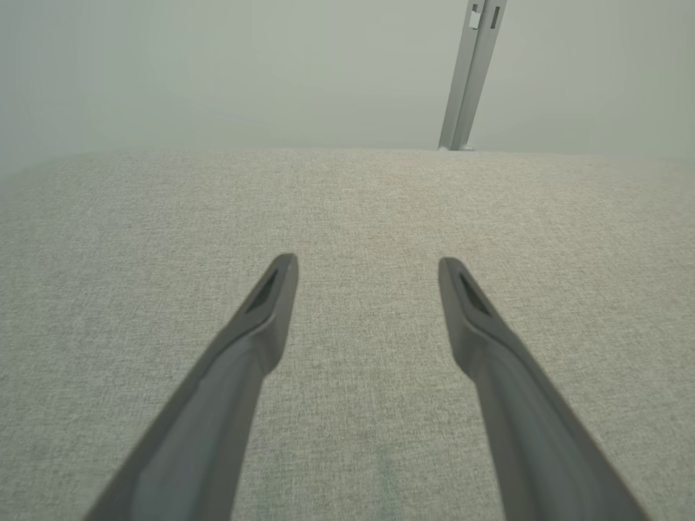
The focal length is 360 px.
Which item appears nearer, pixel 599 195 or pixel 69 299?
pixel 69 299

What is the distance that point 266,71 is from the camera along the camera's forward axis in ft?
1.91

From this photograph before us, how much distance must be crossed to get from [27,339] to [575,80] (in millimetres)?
866

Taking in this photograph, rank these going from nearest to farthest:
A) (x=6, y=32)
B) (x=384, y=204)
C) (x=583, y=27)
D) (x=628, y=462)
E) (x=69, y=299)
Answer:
1. (x=628, y=462)
2. (x=69, y=299)
3. (x=384, y=204)
4. (x=6, y=32)
5. (x=583, y=27)

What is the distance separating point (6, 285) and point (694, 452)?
1.345ft

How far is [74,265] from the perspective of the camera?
0.24 m

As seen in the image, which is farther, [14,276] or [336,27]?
[336,27]

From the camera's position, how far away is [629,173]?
0.39 metres

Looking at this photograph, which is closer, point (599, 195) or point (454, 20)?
point (599, 195)

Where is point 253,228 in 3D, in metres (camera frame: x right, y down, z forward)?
(-0.074, -0.025, 0.276)

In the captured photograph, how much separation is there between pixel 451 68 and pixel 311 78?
0.838 feet

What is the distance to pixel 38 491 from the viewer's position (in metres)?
0.15

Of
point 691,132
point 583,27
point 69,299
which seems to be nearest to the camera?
point 69,299

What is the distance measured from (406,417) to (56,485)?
0.16 meters

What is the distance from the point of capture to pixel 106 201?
297mm

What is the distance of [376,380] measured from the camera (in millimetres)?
189

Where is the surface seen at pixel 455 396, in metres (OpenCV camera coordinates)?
(0.056, 0.071, 0.184)

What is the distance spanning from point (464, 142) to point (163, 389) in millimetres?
700

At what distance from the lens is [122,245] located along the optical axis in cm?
25.5

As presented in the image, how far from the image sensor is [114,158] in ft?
1.18

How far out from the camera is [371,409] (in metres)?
0.18

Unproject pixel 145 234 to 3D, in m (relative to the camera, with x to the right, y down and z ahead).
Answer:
(-0.152, -0.020, 0.266)

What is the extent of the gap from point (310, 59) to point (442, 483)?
62.0 cm
